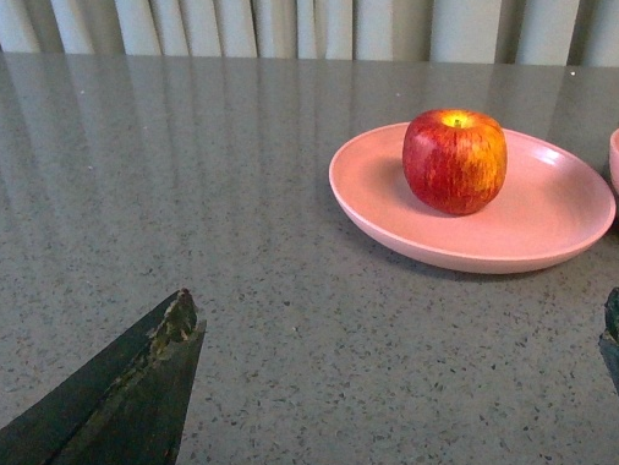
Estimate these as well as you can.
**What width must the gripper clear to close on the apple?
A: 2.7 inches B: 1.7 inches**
A

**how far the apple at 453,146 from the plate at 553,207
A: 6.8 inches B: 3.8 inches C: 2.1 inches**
B

